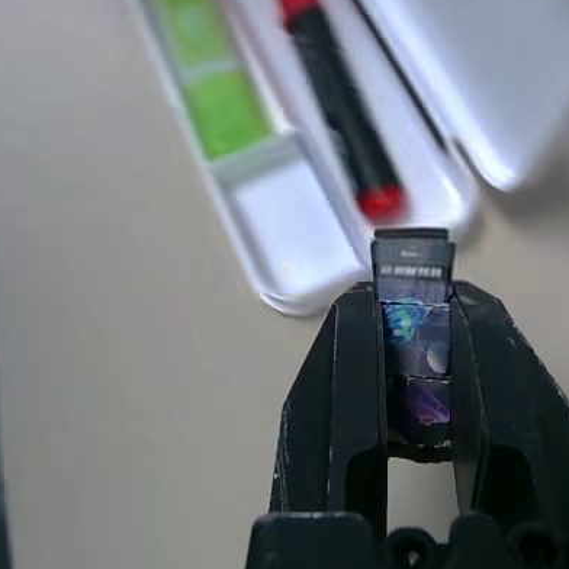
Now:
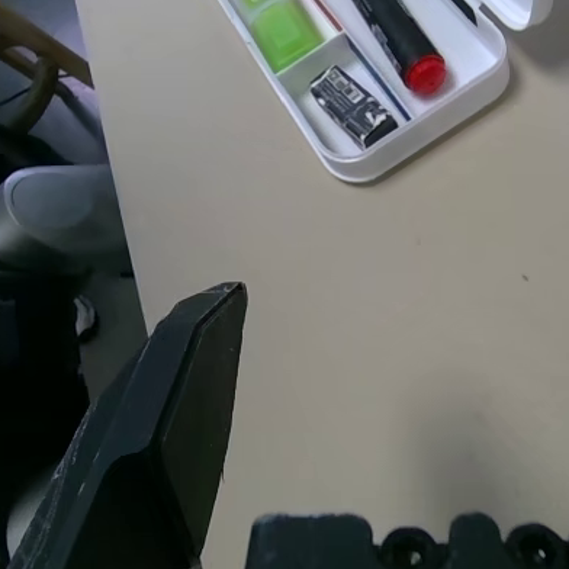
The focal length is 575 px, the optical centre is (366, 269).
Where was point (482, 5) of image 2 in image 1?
[456, 137]
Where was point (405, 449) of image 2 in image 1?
out of view
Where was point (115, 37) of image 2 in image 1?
[3, 48]
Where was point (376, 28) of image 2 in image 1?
[336, 134]
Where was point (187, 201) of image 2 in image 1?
[77, 296]
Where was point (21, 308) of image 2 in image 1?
out of view
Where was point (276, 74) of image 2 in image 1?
[208, 162]
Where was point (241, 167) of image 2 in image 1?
[151, 266]
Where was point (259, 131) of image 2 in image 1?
[177, 222]
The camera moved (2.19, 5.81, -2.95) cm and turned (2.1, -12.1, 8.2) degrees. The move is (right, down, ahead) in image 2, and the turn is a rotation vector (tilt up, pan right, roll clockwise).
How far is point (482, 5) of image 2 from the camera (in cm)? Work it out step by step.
In image 1: (456, 137)
Lens distortion: small
With the camera's turn undone = (456, 137) rotated by (-2.1, 12.1, -8.2) degrees = (565, 132)
Disparity in y = 132 - 5 = 127 px
Pixels from centre = 132 - 269 = -137 px
Depth = (focal length × move down - pixels from centre × move ahead) / disparity = (575 × 5.81 - (-137) × (-2.95)) / 127 = (3340.75 - 404.15) / 127 = 2936.6 / 127 = 23.1 cm
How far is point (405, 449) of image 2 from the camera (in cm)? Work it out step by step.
In image 1: out of view, so can't triangulate
Depth by eye ≈ 18.4 cm
